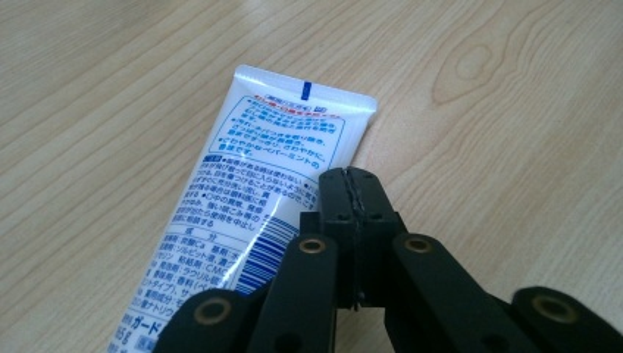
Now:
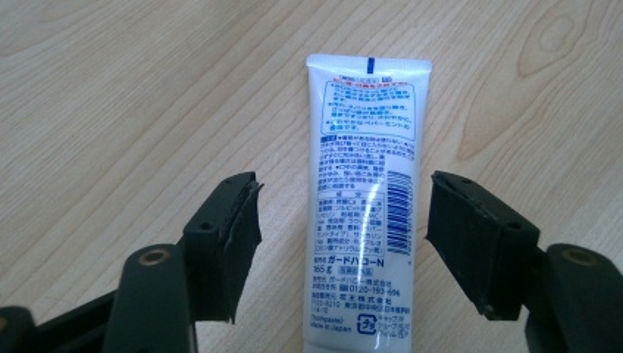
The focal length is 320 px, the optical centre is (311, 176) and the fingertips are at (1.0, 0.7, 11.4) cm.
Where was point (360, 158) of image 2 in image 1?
[237, 190]
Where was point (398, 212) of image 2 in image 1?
[257, 273]
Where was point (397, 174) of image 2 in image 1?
[279, 222]
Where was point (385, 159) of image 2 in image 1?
[269, 199]
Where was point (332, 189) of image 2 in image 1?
[185, 222]
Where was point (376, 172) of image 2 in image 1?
[250, 213]
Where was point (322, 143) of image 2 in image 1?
[203, 162]
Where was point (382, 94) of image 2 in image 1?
[304, 123]
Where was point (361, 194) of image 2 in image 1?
[216, 237]
